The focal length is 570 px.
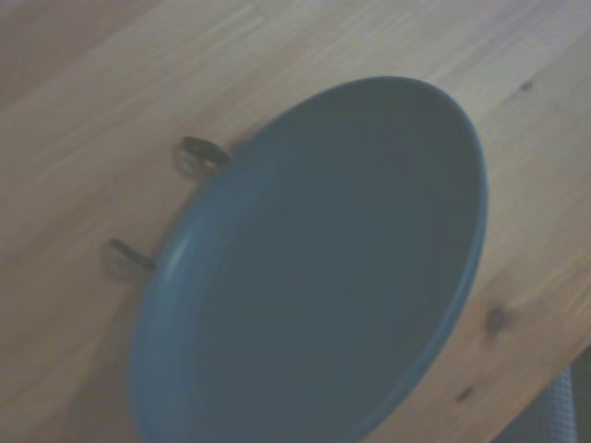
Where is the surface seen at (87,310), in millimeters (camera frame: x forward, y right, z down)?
(331, -119, 50)

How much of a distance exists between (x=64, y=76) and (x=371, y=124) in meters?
0.179

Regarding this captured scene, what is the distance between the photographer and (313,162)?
0.318 metres

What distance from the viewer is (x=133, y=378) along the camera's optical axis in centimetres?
30.0

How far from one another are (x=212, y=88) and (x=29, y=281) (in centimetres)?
15.6

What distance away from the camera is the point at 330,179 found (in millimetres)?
310

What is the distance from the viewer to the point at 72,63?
0.331 metres

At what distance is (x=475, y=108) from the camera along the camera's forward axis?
38.7 cm

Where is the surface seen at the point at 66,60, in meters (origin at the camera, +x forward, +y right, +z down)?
(0.330, -0.131, -0.095)

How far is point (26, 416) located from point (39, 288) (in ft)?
0.238

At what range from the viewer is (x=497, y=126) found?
15.36 inches

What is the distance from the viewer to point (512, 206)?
0.392 meters

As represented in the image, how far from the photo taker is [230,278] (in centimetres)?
32.1

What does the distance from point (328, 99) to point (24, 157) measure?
17.5cm

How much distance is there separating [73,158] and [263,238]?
0.394 feet

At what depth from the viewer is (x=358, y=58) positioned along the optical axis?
14.56 inches

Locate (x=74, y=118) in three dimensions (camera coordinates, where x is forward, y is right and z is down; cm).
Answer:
(33.1, -12.7, -6.1)

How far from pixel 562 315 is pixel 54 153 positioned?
34.9 cm
